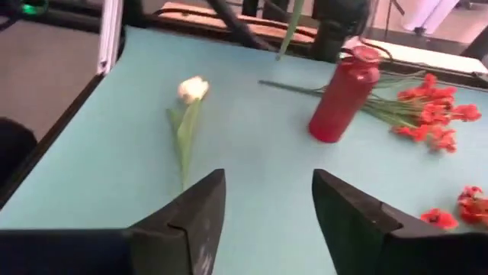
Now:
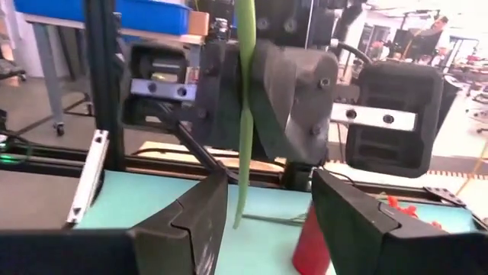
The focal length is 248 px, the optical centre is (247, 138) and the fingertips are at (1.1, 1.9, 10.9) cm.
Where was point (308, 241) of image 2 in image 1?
[327, 108]
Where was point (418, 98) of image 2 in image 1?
out of view
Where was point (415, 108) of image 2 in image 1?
out of view
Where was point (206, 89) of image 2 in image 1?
out of view
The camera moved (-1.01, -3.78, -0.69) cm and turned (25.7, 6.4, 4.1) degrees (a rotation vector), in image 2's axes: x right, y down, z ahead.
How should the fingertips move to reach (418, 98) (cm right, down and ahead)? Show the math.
Same point in image 1: out of view, so can't triangulate
Depth ≈ 13.6 cm
Right of the camera ≈ 9.6 cm
Down from the camera ≈ -2.2 cm
From the fingertips = (right, down, depth) - fingertips = (9.6, -2.2, 13.6) - (1.1, 1.9, 10.9) = (8.5, -4.1, 2.7) cm
Between the fingers? no
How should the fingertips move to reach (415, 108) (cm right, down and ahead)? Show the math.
Same point in image 1: out of view, so can't triangulate
Depth ≈ 13.6 cm
Right of the camera = (x - centre x) × depth / focal length = (415 - 247) × 13.6 / 248 = 9.2 cm
Down from the camera = (y - centre y) × depth / focal length = (108 - 138) × 13.6 / 248 = -1.6 cm
From the fingertips = (right, down, depth) - fingertips = (9.2, -1.6, 13.6) - (1.1, 1.9, 10.9) = (8.1, -3.5, 2.7) cm
Between the fingers? no
